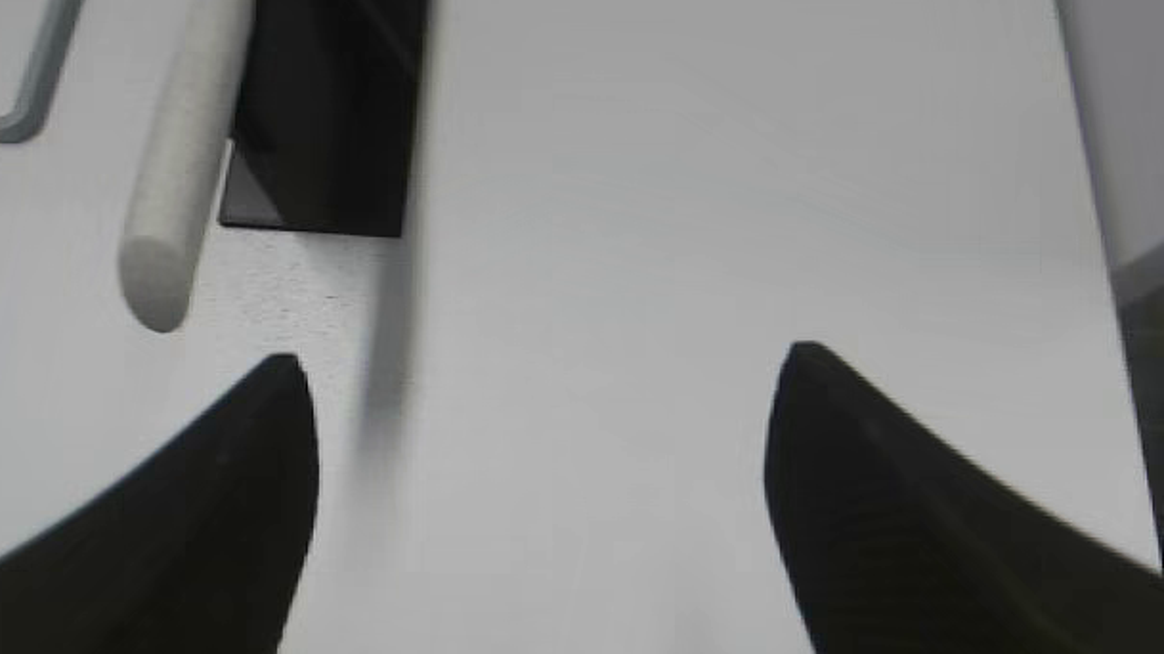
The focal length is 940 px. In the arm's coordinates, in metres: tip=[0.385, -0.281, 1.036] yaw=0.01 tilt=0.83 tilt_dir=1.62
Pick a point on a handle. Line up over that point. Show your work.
Handle: pixel (180, 165)
Where the gripper would land: (563, 562)
Gap right in the picture ≈ -0.100 m
Gap up in the picture ≈ 0.092 m
Picture right, in the arm's axes = (cos(yaw), sin(yaw)) = (cos(0.01), sin(0.01)) = (1.000, 0.010)
Picture up, in the arm's axes = (-sin(yaw), cos(yaw)) = (-0.010, 1.000)
Move = gap right × picture right + gap up × picture up = -0.100 × (1.000, 0.010) + 0.092 × (-0.010, 1.000) = (-0.101, 0.091) m
Target = tip + move = (0.385, -0.281) + (-0.101, 0.091) = (0.284, -0.190) m
Length of the move = √((-0.101)² + 0.091²) = 0.136 m
Lined up to begin with (within 0.02 m)? 0.136 ≥ 0.02, so no
